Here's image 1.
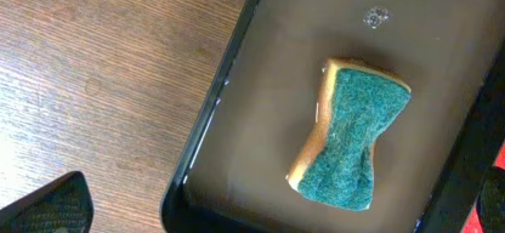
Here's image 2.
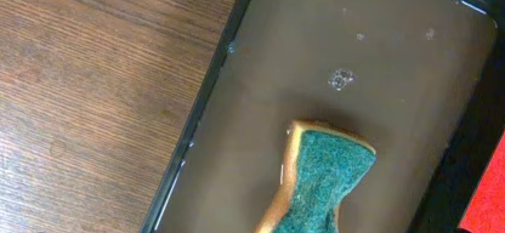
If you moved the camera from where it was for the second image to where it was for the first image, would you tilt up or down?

down

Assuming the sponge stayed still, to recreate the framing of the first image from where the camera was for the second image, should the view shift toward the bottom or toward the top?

toward the bottom

